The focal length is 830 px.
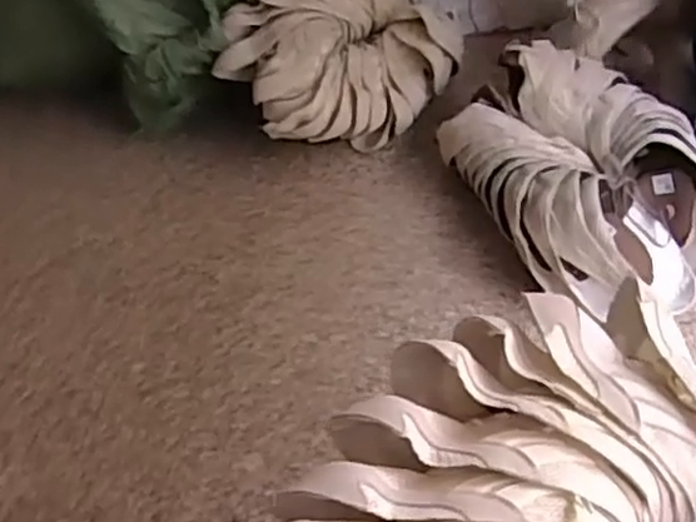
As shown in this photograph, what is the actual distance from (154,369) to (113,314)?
111 millimetres

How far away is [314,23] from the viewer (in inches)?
50.20

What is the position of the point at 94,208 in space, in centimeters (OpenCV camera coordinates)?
(-37.2, -7.9, 125.7)

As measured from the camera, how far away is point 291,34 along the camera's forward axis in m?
1.273

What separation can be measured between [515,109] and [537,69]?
6.9 centimetres

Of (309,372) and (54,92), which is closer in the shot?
(309,372)

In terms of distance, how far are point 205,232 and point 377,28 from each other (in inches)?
18.12

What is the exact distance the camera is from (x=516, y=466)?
0.492 m

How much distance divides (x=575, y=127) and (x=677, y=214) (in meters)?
0.194

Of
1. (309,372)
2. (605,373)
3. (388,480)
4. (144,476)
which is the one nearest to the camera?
(388,480)

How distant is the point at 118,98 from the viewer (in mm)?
1336

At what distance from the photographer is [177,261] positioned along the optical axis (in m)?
1.184

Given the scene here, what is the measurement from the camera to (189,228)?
123.3 cm

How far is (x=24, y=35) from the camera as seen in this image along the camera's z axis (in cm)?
131.8

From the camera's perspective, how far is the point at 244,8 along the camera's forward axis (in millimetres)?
1292

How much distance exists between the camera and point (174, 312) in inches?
43.84

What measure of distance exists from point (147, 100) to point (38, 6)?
21.7cm

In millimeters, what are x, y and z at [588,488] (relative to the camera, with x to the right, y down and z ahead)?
(147, 139, 499)

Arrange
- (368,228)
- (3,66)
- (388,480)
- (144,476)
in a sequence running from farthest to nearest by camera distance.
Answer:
1. (3,66)
2. (368,228)
3. (144,476)
4. (388,480)

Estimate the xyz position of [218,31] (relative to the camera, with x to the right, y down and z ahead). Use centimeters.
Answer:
(-19.5, -34.8, 126.5)

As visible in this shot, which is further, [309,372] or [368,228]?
[368,228]

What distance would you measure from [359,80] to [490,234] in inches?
12.30

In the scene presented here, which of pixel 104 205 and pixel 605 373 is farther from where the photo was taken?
pixel 104 205
